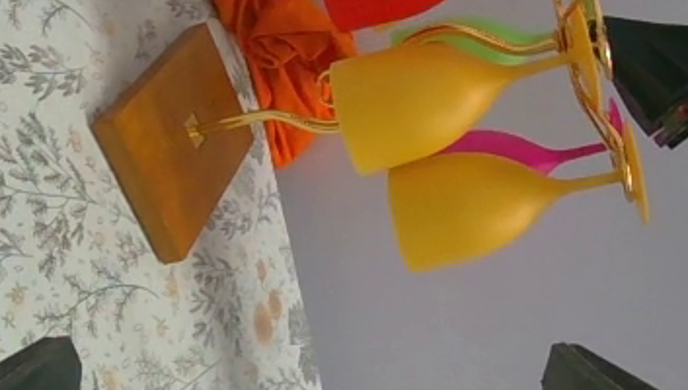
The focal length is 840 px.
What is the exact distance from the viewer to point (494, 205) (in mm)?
564

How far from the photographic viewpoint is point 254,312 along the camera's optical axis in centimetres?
77.0

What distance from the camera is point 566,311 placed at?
2.908ft

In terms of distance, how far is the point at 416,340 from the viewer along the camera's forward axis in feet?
3.07

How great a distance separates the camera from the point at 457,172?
0.57 m

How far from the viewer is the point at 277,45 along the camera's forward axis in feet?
2.86

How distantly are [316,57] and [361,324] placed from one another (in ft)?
0.99

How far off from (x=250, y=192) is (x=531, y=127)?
0.30 m

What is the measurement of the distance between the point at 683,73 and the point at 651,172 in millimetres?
298

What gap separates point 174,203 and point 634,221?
1.574 ft

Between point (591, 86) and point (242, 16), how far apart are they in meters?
0.41

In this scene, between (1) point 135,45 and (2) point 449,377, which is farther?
(2) point 449,377

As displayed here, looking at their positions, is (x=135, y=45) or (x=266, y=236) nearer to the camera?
(x=135, y=45)

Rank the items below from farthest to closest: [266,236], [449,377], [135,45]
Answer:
[449,377], [266,236], [135,45]

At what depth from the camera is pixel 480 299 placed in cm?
91.2

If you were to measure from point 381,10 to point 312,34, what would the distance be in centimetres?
28.8

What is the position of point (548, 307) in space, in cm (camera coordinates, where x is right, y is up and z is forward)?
(21.7, -12.0, 89.1)

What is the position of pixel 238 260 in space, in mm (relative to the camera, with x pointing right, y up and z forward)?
(-97, -61, 765)

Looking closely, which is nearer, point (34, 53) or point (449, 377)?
point (34, 53)

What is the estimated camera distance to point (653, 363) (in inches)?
34.07

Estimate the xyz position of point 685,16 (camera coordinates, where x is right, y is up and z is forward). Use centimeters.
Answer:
(33.6, 17.5, 84.3)

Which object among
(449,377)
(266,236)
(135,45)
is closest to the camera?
(135,45)

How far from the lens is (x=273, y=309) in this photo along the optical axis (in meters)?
0.82
